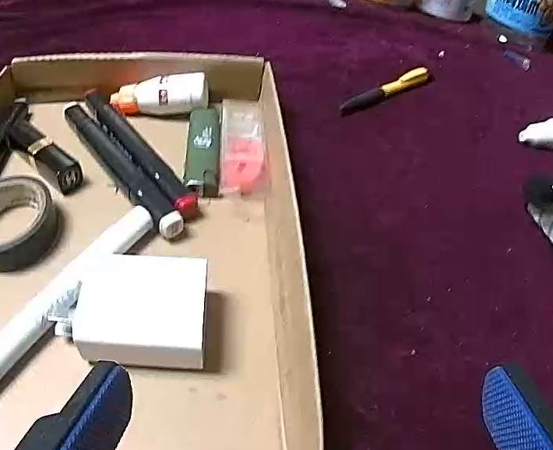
- Next, the distance between the point at (407, 188) and the point at (89, 310). Use inches. Just the number.
= 8.3
- Determine whether the point at (23, 206) is located at a distance greater than 7 inches from the camera. True or false?
= True.
- Checking: how far is the point at (89, 310) from my camera right now? Use inches. Just the number.
= 7.4
- Compare the point at (407, 188) with the point at (551, 50): which one is closer to the camera?
= point at (407, 188)
- Checking: how far is the point at (164, 78) from my camera right now? Use inches. Just the number.
= 12.3
- How far apart, point to point, are the point at (294, 15) and the point at (164, 78)? Use inches. Just the number.
= 9.3
